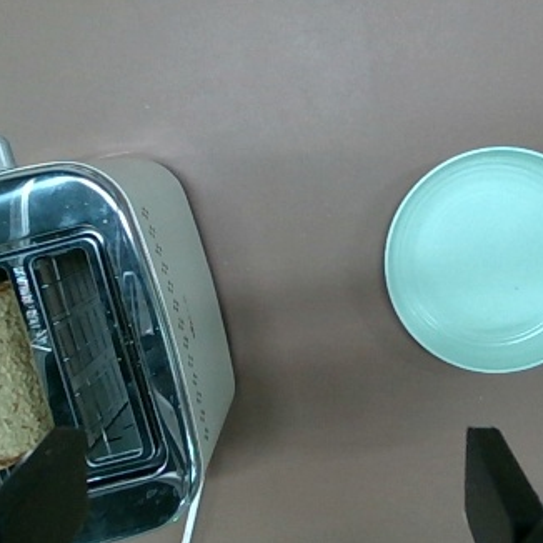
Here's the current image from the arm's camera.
jaw alignment to the toaster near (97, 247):
12.7 cm to the left, 1.0 cm up.
the blue plate near (500, 240) left or right of hand:
Right.
forward reach from the fingertips to the blue plate near (500, 240):
41.0 cm.
TCP approach distance the toaster:
23.7 cm.
